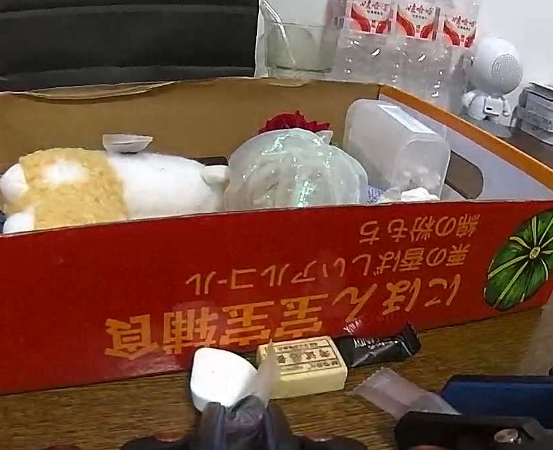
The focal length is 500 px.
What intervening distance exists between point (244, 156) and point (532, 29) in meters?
0.638

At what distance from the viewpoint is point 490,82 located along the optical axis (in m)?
0.601

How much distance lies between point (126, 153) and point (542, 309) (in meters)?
0.247

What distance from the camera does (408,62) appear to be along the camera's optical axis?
582mm

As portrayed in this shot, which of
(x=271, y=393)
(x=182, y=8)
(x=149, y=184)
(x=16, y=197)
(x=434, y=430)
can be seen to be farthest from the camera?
(x=182, y=8)

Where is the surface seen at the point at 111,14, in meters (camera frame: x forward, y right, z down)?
(0.421, -0.150, -0.202)

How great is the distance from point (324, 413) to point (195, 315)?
2.38 inches

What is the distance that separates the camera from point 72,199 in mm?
201

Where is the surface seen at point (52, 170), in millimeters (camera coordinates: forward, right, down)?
(212, -102, -27)

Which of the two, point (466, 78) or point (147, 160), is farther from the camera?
point (466, 78)

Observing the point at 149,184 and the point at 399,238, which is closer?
the point at 399,238

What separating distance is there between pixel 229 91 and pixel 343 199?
184mm

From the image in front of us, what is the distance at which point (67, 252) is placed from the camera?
0.469 ft

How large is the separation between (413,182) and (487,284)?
0.104 m

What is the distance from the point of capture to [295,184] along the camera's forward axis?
220 mm

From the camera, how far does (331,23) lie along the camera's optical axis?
0.566m

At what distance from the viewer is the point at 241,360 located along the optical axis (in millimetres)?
178

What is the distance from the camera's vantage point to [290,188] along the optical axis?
220mm

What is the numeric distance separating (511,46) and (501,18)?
0.235 ft

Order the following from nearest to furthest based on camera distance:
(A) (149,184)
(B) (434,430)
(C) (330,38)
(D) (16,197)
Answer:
1. (B) (434,430)
2. (D) (16,197)
3. (A) (149,184)
4. (C) (330,38)

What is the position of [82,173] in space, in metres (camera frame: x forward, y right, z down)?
(0.217, -0.088, -0.026)

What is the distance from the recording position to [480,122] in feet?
2.083

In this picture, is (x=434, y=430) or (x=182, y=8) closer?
(x=434, y=430)
